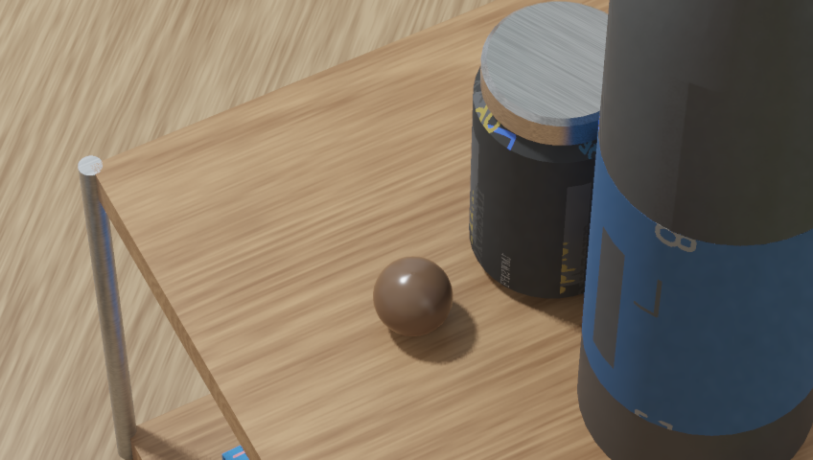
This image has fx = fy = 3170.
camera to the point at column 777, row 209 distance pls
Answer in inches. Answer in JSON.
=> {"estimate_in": 39.4}
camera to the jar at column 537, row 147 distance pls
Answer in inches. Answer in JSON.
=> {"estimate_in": 43.9}
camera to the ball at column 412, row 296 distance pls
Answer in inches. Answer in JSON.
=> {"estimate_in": 45.6}
